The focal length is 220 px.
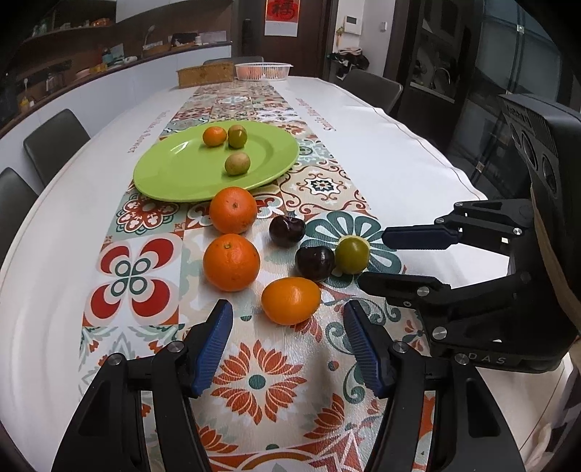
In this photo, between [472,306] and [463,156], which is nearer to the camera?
[472,306]

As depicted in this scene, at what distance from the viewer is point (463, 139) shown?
91.9cm

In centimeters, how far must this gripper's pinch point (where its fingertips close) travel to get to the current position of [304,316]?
1.3

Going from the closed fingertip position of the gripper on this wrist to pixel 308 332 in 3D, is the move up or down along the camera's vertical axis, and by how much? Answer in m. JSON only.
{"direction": "down", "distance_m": 0.022}

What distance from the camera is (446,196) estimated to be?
0.268 m

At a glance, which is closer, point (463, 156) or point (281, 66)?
point (281, 66)

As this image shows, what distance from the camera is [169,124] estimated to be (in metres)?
0.386

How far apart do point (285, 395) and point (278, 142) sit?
11.30 inches

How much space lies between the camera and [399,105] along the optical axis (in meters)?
1.482

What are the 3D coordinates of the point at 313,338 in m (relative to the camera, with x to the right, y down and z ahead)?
(0.017, 0.060, 0.137)

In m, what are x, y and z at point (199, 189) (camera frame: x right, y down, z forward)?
(-0.088, -0.057, 0.206)

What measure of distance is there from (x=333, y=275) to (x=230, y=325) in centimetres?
8.9

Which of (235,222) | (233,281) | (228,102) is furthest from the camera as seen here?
(228,102)

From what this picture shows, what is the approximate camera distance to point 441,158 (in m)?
0.363

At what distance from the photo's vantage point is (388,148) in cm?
34.6

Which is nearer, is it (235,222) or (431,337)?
(431,337)

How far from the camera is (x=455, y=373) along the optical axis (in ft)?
0.174

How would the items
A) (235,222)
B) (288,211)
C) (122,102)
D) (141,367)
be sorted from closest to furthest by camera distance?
(141,367), (235,222), (288,211), (122,102)

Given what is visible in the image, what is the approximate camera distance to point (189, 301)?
14.7 centimetres

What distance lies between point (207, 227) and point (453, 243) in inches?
7.93

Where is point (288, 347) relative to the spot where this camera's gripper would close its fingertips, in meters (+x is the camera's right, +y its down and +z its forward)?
(0.000, 0.030, 0.002)

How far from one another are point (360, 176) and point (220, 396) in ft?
0.905

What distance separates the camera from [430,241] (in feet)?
0.447

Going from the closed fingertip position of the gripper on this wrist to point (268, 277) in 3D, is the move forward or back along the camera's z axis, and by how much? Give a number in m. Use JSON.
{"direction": "forward", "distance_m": 0.035}

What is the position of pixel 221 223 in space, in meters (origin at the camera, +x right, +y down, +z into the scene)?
(-0.052, -0.018, 0.170)

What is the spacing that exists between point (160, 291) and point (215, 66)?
99.1 centimetres

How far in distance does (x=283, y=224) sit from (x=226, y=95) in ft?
1.997
